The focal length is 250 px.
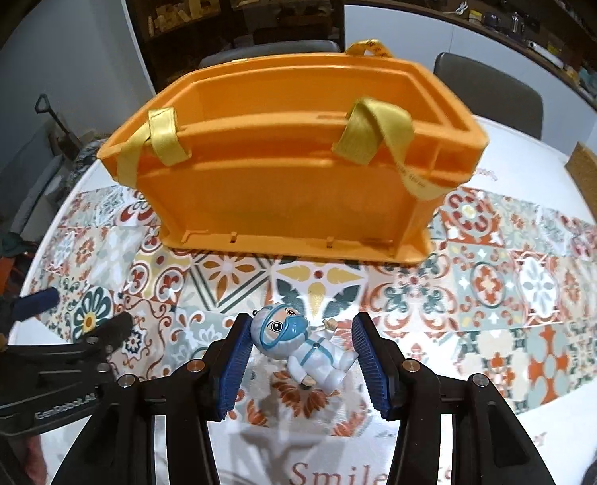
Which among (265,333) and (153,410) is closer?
(153,410)

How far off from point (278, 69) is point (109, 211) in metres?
0.345

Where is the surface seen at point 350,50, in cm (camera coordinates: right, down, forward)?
(5.6, -21.7, 20.9)

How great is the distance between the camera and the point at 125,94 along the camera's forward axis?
1.097m

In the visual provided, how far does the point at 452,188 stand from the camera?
0.447 feet

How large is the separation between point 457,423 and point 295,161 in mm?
151

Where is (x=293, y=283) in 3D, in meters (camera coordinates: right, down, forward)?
(-0.005, 0.038, 0.226)

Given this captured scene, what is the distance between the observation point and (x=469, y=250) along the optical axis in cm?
22.7

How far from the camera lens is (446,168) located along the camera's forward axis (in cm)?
12.7

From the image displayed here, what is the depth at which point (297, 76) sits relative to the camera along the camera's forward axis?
0.240m

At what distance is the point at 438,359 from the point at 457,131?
0.179 m

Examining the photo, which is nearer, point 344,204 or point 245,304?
point 344,204

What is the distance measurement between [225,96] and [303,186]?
0.669ft

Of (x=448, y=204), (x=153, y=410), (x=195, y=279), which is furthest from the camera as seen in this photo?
(x=448, y=204)

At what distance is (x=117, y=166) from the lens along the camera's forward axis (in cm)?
14.5

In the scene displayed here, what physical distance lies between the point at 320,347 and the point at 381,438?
5.12 inches

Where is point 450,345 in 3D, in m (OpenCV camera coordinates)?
(0.136, 0.091, 0.175)

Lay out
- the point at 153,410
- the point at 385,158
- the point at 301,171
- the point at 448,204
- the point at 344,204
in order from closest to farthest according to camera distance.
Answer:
1. the point at 153,410
2. the point at 385,158
3. the point at 301,171
4. the point at 344,204
5. the point at 448,204

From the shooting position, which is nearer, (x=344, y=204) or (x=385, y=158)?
(x=385, y=158)

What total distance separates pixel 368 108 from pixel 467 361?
0.217 metres

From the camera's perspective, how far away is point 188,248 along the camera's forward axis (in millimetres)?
245

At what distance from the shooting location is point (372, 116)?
4.08 inches

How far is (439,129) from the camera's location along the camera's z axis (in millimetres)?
109
